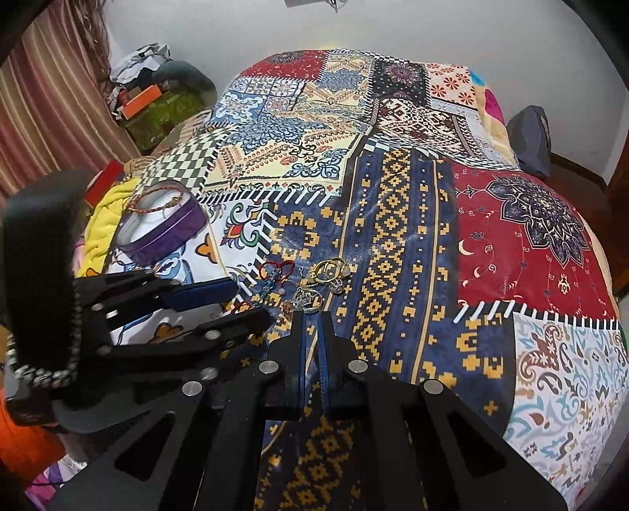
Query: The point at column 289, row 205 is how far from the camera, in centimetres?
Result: 20.4 centimetres
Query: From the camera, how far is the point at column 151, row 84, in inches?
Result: 39.4 inches
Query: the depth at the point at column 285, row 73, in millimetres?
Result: 525 millimetres
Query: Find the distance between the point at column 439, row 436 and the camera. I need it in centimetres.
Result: 4.5 centimetres
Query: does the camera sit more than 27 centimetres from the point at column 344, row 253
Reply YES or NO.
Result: NO
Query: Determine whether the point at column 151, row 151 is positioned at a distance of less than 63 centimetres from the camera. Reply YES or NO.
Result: NO
